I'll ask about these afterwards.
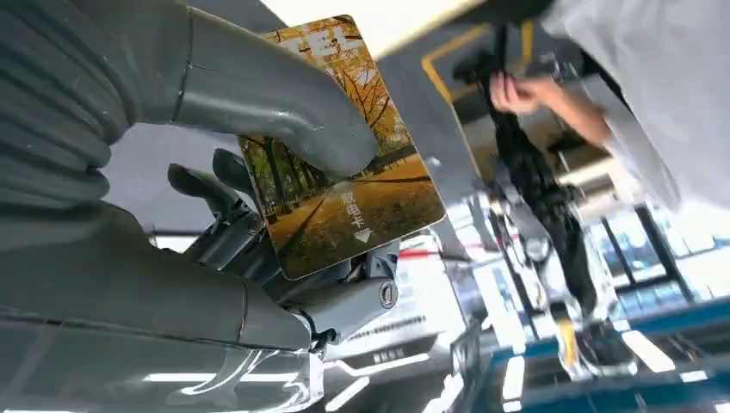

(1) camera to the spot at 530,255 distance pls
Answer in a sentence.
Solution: Relative to the camera, the spot at 530,255 sits at a depth of 1.63 meters.
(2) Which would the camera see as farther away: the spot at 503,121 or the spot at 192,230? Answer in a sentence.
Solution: Of the pair the spot at 503,121 and the spot at 192,230, the one farther out is the spot at 192,230.
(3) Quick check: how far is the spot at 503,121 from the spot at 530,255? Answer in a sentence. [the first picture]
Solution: The segment joining the spot at 503,121 and the spot at 530,255 has a length of 0.79 meters.
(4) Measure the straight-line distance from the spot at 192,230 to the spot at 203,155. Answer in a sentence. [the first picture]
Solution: The straight-line distance between the spot at 192,230 and the spot at 203,155 is 1.56 meters.
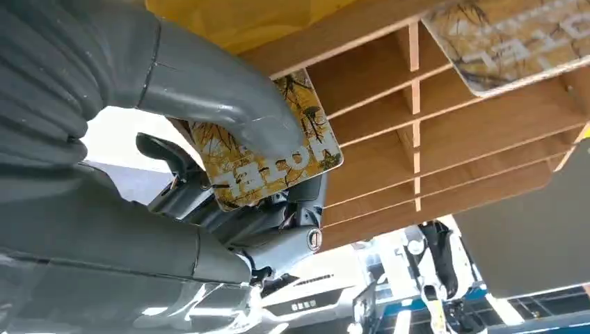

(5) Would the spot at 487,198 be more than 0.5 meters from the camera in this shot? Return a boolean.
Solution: false
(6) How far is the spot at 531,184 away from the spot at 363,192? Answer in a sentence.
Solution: The real-world distance between the spot at 531,184 and the spot at 363,192 is approximately 0.13 meters.
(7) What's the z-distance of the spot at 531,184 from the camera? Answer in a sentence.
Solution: The spot at 531,184 appears at a camera distance of 0.22 meters.
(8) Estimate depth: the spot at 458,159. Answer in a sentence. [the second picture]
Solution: From the lens, the spot at 458,159 is about 0.20 meters away.
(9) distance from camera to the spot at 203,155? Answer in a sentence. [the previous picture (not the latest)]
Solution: The z-distance from the camera to the spot at 203,155 is 2.26 meters.
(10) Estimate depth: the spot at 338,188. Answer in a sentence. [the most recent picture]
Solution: The spot at 338,188 has a depth from the camera of 0.23 meters.
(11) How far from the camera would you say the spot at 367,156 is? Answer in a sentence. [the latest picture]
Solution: The depth of the spot at 367,156 is 0.22 meters.
